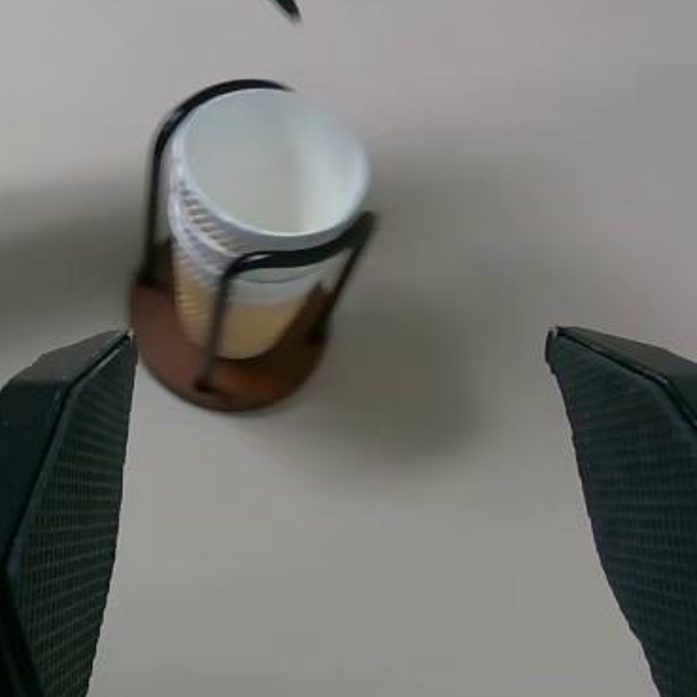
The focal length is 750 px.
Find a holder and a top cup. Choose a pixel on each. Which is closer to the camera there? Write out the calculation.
Holder: pixel (221, 384), depth ≈ 37.5 cm
Top cup: pixel (271, 172), depth ≈ 29.3 cm
Compare the depths: 29.3 < 37.5
Closer to the camera: top cup
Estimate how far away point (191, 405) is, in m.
0.373
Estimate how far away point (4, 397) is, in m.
0.076
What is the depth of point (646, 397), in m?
0.078
